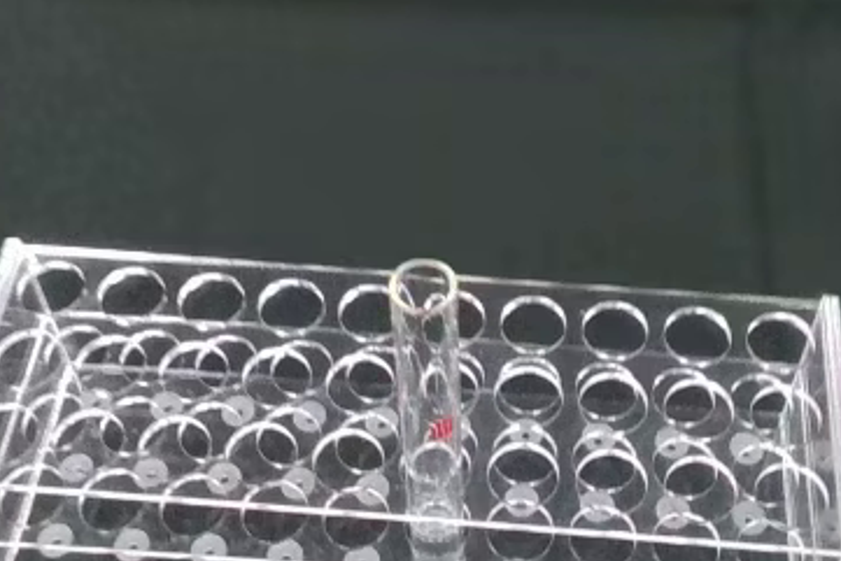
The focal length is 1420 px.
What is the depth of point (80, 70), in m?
0.578
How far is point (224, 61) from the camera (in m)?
0.583
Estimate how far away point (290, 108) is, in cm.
56.7
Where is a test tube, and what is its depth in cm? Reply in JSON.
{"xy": [422, 287], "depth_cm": 33.4}
